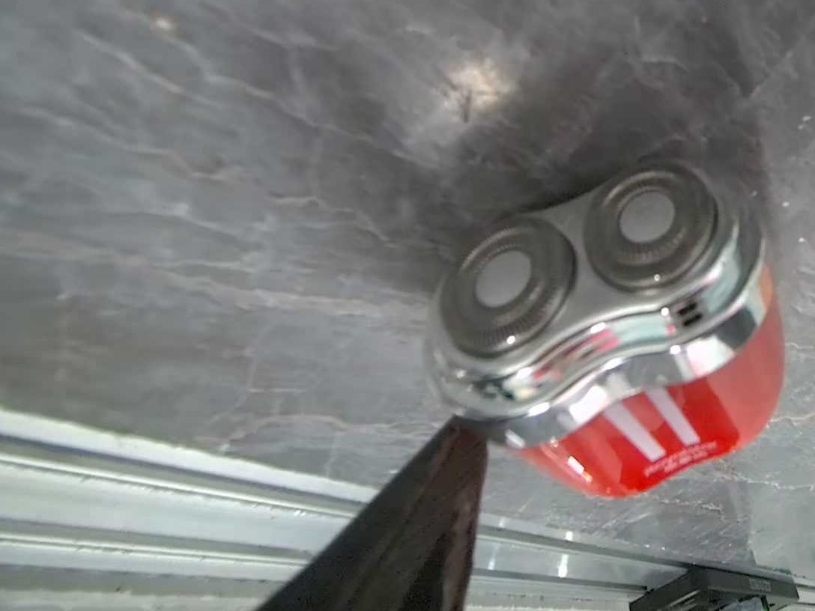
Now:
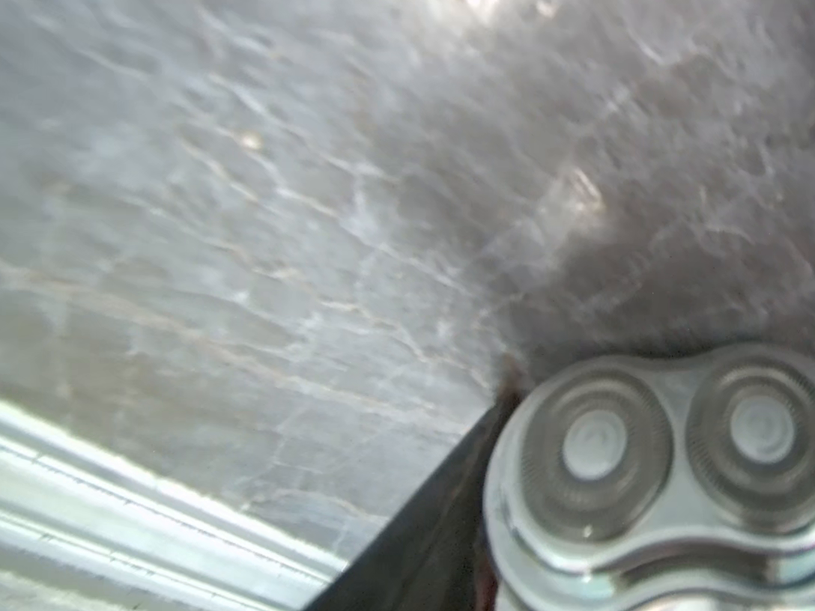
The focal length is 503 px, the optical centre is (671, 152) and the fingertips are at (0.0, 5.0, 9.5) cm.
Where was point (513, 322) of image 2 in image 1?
[474, 189]
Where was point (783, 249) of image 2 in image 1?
[713, 72]
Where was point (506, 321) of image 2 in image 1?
[468, 189]
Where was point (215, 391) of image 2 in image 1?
[169, 324]
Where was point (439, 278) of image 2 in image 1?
[393, 152]
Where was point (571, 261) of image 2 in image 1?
[522, 114]
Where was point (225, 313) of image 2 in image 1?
[166, 230]
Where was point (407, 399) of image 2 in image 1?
[380, 292]
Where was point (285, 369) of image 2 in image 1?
[245, 283]
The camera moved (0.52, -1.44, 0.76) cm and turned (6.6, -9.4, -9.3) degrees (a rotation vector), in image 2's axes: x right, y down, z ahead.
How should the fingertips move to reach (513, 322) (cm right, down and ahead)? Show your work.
Match in image 1: (474, 189)
Lens distortion: small
With the camera's turn undone = (474, 189) rotated by (-6.6, 9.4, 9.3) degrees = (555, 220)
Disparity in y = 220 - 322 = -102 px
Pixels from centre = 220 - 152 = 68 px
Depth = (focal length * move down - pixels from centre * move ahead) / disparity = (503 * (-1.44) - 68 * 0.76) / (-102) = (-724.32 - 51.68) / (-102) = -776 / (-102) = 7.6 cm
Right of the camera ≈ -2.4 cm
Down from the camera ≈ 2.4 cm
From the fingertips = (right, down, depth) - fingertips = (-2.4, 2.4, 7.6) - (0.0, 5.0, 9.5) = (-2.4, -2.6, -1.9) cm
Between the fingers? no
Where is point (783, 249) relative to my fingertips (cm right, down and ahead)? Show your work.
Match in image 1: (713, 72)
Lens distortion: small, but non-square pixels can throw off triangulation
Estimated depth ≈ 7.7 cm
Right of the camera = (x - centre x) * depth / focal length = (783 - 671) * 7.7 / 503 = 1.7 cm
Down from the camera = (y - centre y) * depth / focal length = (249 - 152) * 7.7 / 503 = 1.5 cm
From the fingertips = (right, down, depth) - fingertips = (1.7, 1.5, 7.7) - (0.0, 5.0, 9.5) = (1.7, -3.5, -1.8) cm
Between the fingers? no
